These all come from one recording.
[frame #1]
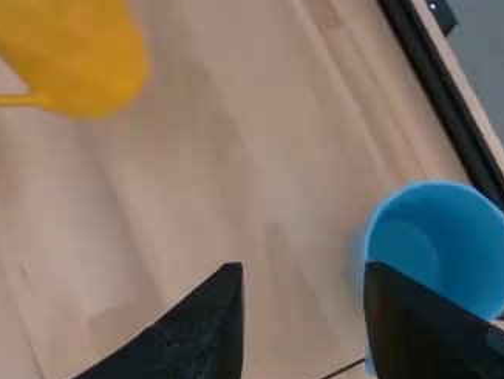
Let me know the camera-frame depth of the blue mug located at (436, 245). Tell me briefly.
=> Roughly 35.6 cm.
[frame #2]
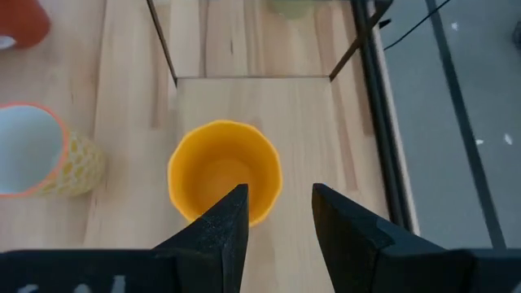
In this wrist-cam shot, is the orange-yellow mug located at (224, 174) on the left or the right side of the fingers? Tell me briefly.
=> Going by the photo, left.
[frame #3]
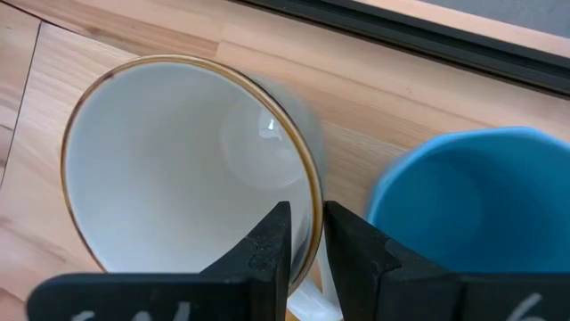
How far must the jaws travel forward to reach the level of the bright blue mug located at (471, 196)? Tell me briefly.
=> Around 6.2 cm forward.
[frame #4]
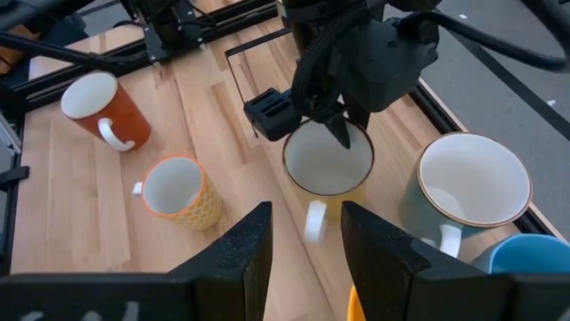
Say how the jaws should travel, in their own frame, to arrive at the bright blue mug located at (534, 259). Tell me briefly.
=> It's 23.3 cm right, 12.9 cm down and 13.0 cm forward.
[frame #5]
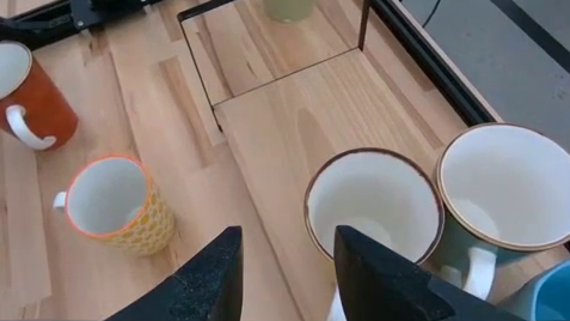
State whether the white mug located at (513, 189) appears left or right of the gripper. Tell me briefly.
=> Right, judging by the image.
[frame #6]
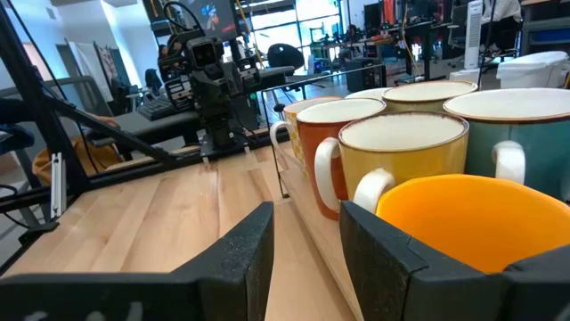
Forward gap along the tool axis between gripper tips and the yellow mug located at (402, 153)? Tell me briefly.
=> Something like 8.8 cm.
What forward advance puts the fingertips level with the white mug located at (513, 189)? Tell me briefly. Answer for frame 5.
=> About 14.7 cm, forward only.
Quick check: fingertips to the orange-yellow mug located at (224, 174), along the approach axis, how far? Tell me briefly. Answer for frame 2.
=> The orange-yellow mug located at (224, 174) is 17.4 cm ahead.
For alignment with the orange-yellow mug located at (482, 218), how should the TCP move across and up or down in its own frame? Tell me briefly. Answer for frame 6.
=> 11.6 cm right and 4.2 cm down.
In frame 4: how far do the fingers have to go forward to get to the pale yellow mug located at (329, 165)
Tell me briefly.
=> Roughly 18.4 cm.
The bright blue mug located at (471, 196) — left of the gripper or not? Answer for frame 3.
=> no
